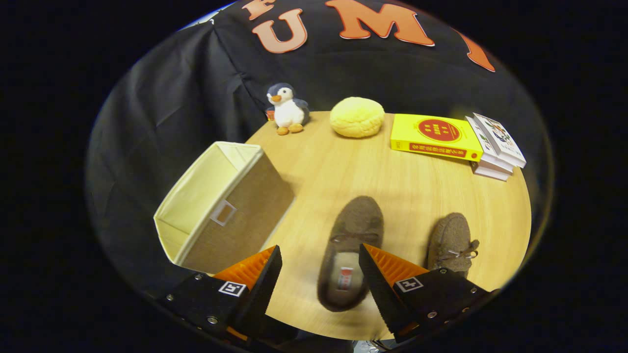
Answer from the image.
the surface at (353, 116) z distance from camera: 40.1 cm
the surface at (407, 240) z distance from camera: 25.4 cm
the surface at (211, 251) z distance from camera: 18.8 cm
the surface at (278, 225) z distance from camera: 34.0 cm
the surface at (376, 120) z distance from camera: 40.2 cm
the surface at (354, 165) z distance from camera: 40.4 cm
